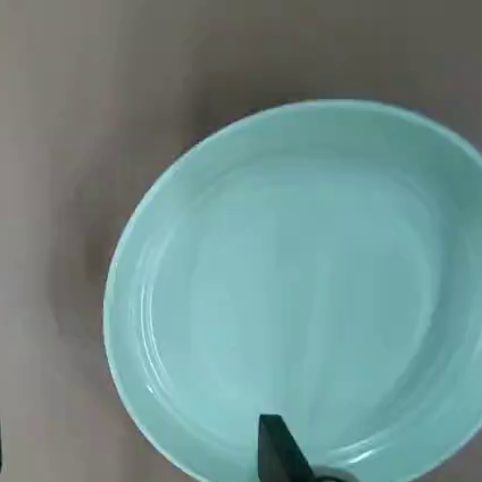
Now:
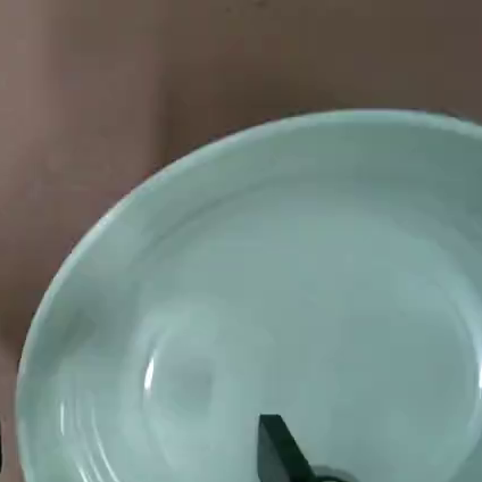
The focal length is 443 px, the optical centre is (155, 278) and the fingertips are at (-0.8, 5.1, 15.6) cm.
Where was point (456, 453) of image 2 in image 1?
[404, 357]
